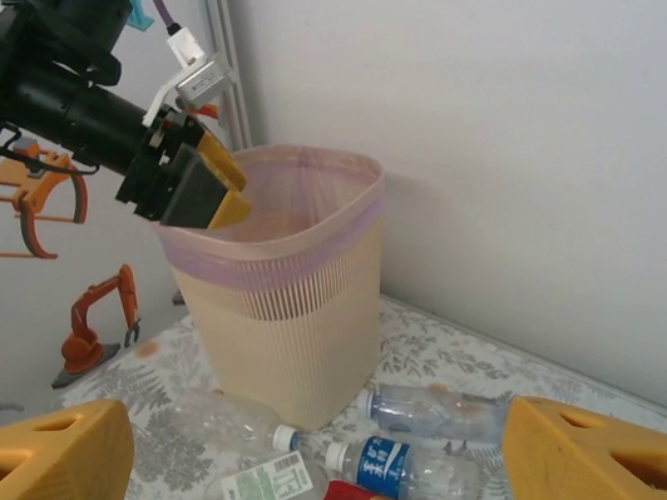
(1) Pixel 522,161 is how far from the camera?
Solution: 65.4 cm
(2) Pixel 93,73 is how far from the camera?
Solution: 36.4 cm
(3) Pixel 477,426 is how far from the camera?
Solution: 61.9 cm
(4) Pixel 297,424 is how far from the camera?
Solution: 65.0 cm
